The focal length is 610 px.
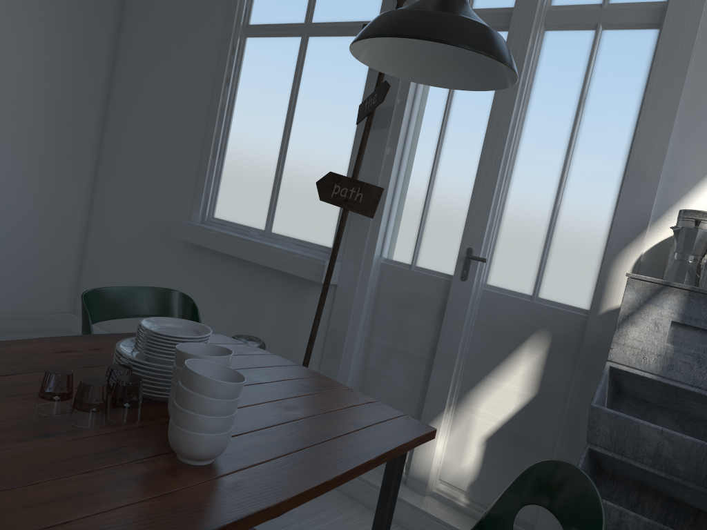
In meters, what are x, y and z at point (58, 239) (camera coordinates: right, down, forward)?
(-2.53, -0.32, 5.26)

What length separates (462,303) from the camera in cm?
317

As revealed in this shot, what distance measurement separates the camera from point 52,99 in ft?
16.3

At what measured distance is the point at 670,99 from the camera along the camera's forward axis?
2625 mm

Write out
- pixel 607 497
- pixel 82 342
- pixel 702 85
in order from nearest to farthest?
pixel 82 342
pixel 607 497
pixel 702 85

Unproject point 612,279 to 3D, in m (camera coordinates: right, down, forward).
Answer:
(1.16, 0.02, 2.73)

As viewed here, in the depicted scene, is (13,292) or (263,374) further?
(13,292)

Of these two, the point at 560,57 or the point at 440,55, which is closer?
the point at 440,55

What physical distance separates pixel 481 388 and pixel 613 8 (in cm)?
193

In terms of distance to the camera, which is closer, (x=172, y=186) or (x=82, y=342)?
(x=82, y=342)

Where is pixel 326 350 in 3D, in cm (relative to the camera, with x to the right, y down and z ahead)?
(-16, 45, 370)

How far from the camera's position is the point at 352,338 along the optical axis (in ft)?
11.9

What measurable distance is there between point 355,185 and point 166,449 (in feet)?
7.36

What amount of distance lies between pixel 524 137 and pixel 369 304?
4.16ft

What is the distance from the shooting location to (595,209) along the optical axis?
2.87m

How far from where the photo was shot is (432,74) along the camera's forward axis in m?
2.63

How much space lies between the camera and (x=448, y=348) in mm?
3211

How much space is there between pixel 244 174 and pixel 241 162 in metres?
0.09

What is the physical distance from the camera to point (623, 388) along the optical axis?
88.6 inches

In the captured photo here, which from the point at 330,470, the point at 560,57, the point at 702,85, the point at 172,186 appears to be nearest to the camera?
the point at 330,470

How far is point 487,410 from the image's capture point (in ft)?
10.3

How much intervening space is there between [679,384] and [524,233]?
48.4 inches

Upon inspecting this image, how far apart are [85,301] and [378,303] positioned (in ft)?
5.33
